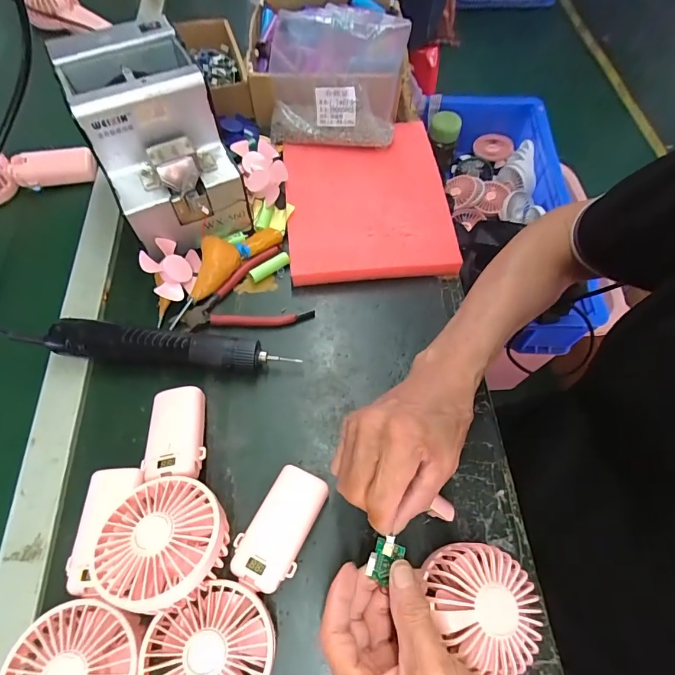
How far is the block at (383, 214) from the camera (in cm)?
50.3
